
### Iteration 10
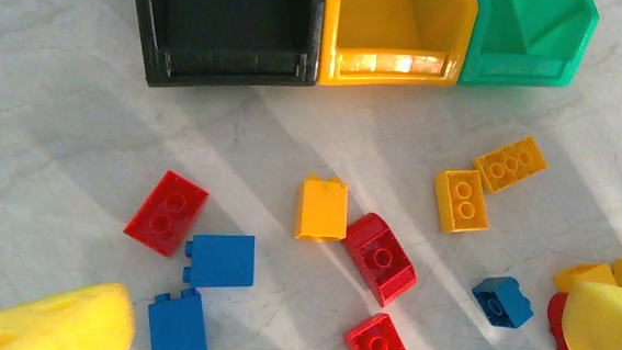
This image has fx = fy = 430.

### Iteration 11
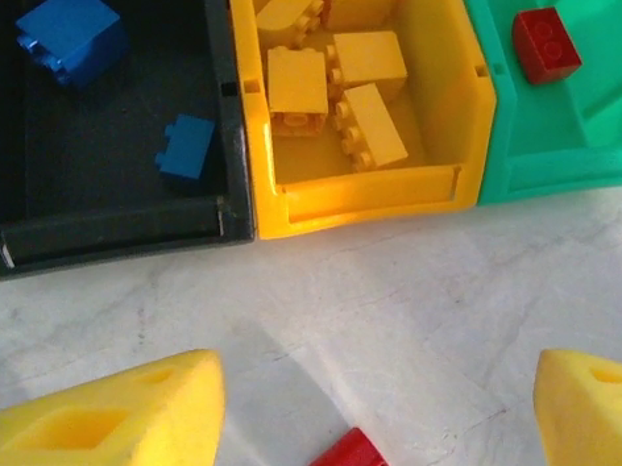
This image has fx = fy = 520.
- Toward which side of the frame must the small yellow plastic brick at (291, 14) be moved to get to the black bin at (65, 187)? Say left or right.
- Left.
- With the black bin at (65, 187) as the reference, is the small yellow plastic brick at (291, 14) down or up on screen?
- Up.
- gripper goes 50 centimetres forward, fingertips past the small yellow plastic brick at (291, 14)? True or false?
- True.
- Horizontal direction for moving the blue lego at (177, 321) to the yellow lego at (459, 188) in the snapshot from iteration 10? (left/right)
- Right.
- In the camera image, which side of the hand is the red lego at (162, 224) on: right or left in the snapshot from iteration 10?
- Left.
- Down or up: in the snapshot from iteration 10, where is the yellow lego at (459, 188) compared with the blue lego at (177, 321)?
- Up.
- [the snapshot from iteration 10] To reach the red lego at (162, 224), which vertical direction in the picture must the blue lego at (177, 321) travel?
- Up.
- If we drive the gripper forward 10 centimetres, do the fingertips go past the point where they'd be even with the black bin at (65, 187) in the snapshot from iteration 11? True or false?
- False.
